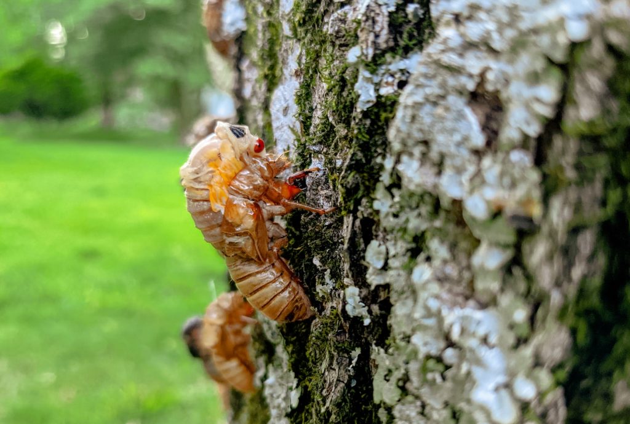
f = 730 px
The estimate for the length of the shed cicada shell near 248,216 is 1.1 inches.
